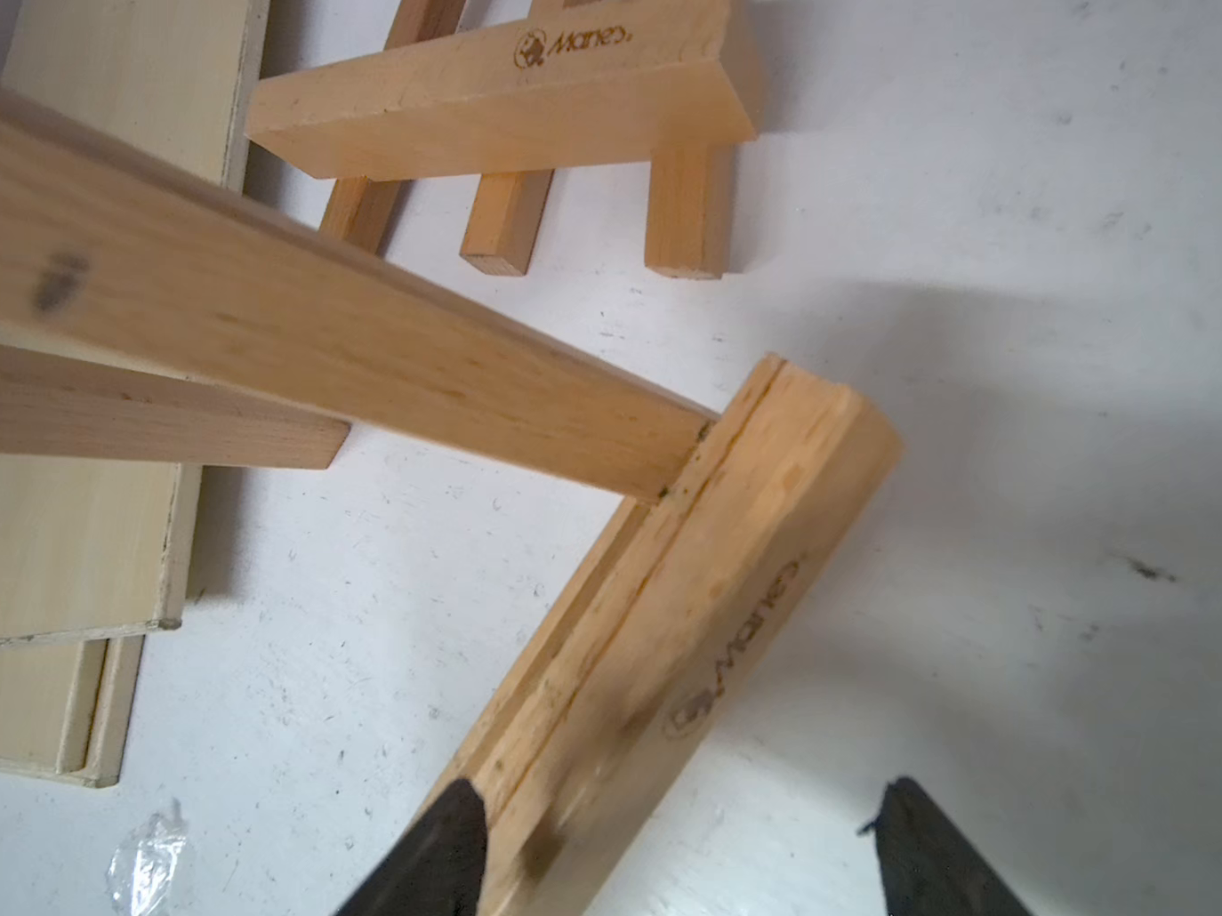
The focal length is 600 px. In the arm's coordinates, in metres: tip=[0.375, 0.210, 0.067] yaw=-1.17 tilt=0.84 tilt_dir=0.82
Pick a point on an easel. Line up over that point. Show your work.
Easel: at (1, 213)
Spot straight below the gripper: (778, 761)
Gap right in the image ≈ -0.033 m
Gap up in the image ≈ 0.058 m
Image right, in the arm's axes = (cos(yaw), sin(yaw)) = (cos(-1.17), sin(-1.17)) = (0.390, -0.921)
Image up, in the arm's axes = (-sin(yaw), cos(yaw)) = (0.921, 0.390)
Move = gap right * image right + gap up * image up = -0.033 * (0.390, -0.921) + 0.058 * (0.921, 0.390) = (0.041, 0.053) m
New position = tip + move = (0.375, 0.210) + (0.041, 0.053) = (0.416, 0.263) m
Distance to move = sqrt(0.041^2 + 0.053^2) = 0.067 m
Lined up before moving (within 0.02 m)? 0.067 >= 0.02, so no
